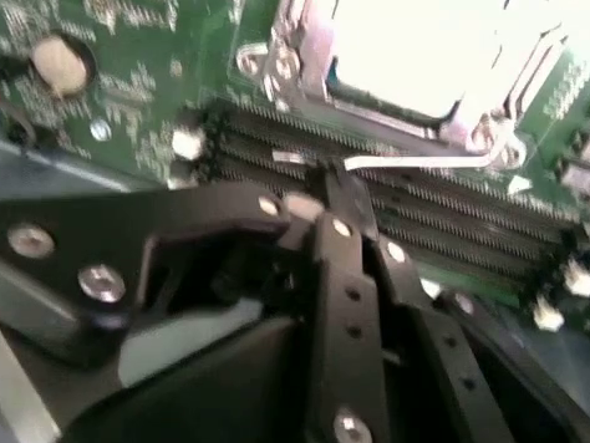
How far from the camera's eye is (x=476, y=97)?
0.154m

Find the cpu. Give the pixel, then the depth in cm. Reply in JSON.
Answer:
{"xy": [430, 25], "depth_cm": 14.4}

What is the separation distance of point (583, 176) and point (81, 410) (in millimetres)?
162

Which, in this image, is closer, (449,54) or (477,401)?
(477,401)

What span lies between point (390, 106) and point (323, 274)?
82 mm

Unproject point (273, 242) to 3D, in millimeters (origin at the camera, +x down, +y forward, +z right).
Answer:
(5, 118, -5)

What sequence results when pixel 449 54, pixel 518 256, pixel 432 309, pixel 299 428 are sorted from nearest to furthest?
pixel 299 428
pixel 432 309
pixel 449 54
pixel 518 256

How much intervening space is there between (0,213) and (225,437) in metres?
0.051

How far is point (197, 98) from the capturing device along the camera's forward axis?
181 mm

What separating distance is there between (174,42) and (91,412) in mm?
139

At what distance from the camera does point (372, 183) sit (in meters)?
0.184

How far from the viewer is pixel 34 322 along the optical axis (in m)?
0.072

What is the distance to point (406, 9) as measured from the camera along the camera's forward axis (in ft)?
0.467

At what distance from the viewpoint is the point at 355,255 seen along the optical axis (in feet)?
0.380

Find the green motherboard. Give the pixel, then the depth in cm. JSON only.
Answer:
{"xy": [127, 4], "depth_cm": 16.6}

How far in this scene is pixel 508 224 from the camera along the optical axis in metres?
0.183

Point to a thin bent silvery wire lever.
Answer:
[425,161]

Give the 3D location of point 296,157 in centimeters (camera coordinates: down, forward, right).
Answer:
(-2.3, 18.1, 0.1)

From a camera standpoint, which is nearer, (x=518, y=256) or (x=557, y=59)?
(x=557, y=59)

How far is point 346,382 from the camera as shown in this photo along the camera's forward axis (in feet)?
0.237
